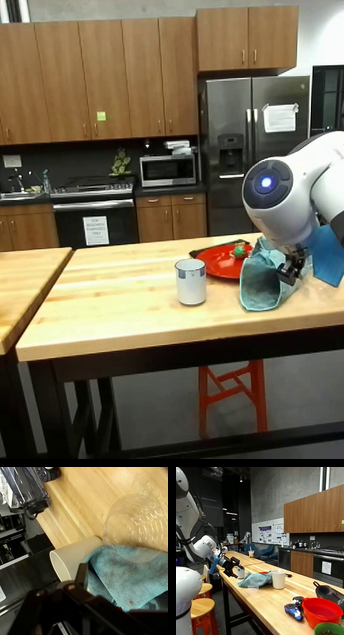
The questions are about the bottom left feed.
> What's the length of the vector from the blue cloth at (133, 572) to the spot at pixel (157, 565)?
roughly 3.9 cm
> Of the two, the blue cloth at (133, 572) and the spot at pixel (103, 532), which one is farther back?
The spot at pixel (103, 532) is further.
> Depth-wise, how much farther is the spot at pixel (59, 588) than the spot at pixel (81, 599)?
Estimated 2.1 cm.
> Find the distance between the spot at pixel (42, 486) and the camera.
56.9 cm, roughly.
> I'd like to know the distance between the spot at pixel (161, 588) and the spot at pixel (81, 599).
roughly 16.2 cm
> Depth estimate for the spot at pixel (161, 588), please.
About 22.0 cm from the camera.
